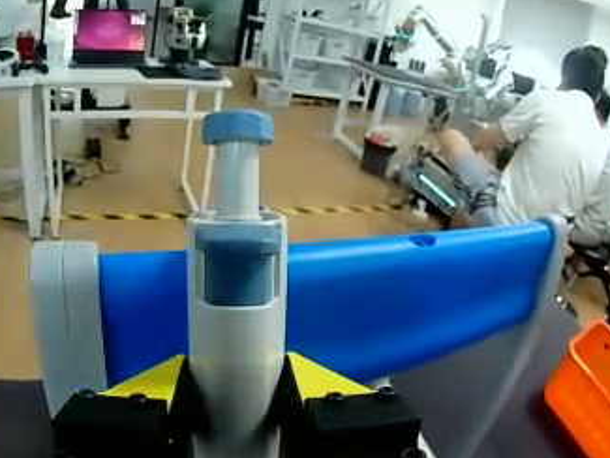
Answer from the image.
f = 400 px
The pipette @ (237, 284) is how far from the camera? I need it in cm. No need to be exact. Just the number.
9
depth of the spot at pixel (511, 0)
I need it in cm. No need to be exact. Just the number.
477
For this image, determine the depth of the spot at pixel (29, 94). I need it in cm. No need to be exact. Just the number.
116
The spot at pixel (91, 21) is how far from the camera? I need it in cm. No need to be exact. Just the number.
146
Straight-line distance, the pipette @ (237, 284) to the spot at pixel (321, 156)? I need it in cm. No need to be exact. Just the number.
310
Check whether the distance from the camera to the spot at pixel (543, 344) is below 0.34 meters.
No.
